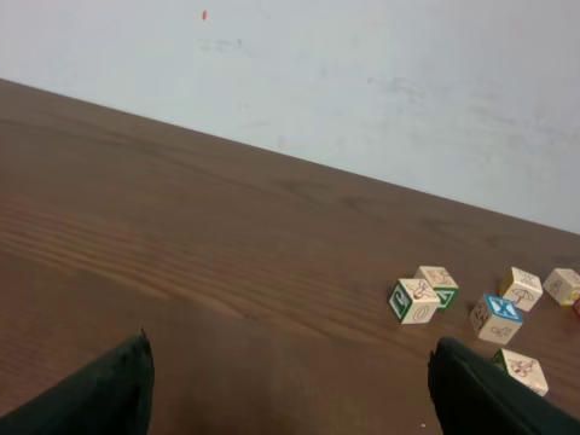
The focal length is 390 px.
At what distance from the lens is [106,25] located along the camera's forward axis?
0.55 m

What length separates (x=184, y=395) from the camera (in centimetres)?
25.1

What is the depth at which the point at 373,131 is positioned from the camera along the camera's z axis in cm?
57.9

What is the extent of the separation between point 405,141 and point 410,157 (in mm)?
27

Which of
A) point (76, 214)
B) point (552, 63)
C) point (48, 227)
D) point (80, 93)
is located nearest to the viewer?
point (48, 227)

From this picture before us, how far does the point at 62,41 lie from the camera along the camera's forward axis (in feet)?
1.88

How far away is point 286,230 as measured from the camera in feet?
1.44

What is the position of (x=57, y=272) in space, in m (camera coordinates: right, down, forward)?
(-0.185, 0.044, 0.311)

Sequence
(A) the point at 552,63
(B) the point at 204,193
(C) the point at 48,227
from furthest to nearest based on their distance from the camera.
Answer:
(A) the point at 552,63
(B) the point at 204,193
(C) the point at 48,227

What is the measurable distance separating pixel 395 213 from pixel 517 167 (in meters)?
0.21

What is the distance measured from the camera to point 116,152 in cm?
49.5

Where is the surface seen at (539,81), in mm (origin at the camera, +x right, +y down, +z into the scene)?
(334, -182, 518)

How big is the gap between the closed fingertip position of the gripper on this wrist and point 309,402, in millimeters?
197

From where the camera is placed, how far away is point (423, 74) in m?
0.53

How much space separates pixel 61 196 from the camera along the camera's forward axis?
39.5 centimetres

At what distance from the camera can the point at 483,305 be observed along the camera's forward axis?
36.4 cm

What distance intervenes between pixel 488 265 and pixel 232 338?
0.34 metres

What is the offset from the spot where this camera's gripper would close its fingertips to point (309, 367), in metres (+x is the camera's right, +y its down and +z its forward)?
(0.015, 0.078, 0.197)

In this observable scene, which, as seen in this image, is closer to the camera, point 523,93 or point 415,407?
point 415,407

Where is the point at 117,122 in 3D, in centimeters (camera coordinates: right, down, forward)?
(-25.1, -13.8, 57.1)

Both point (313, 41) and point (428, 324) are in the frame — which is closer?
point (428, 324)

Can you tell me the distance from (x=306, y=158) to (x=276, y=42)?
17.3cm

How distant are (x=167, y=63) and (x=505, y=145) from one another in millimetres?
506

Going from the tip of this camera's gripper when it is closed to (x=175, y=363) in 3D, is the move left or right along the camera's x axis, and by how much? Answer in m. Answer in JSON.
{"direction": "left", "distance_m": 0.078}

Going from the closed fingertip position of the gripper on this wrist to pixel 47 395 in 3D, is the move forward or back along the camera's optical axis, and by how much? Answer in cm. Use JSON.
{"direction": "back", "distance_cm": 3.1}

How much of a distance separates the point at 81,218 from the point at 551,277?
0.52 m

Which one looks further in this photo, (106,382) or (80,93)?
(80,93)
